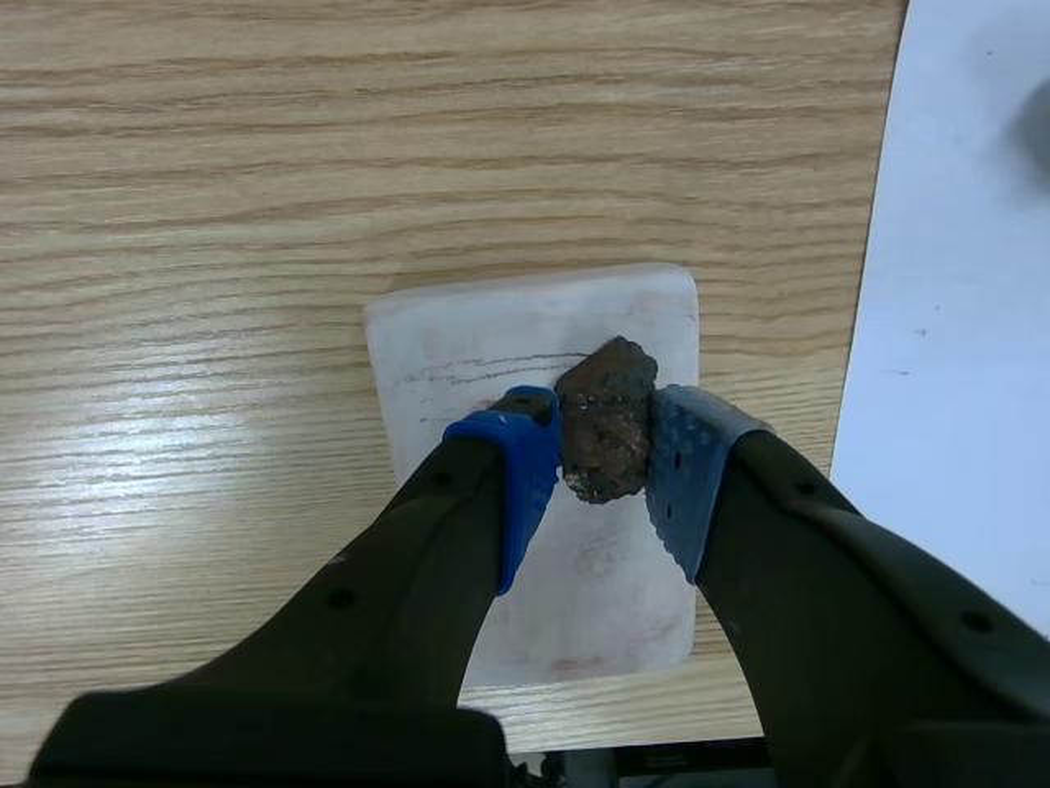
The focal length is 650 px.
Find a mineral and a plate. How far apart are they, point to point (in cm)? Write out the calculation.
Mineral: pixel (607, 424), depth ~ 13.8 cm
Plate: pixel (494, 337), depth ~ 12.2 cm
Offset in the image plane ~ 2.9 cm
Depth offset = 13.8 - 12.2 = 1.6 cm
Distance = sqrt(offset in the image plane**2 + depth offset**2) = sqrt(2.9**2 + 1.6**2) = 3.3 cm
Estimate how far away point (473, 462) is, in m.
0.110
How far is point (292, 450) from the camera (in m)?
0.146
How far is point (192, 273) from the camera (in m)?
0.127
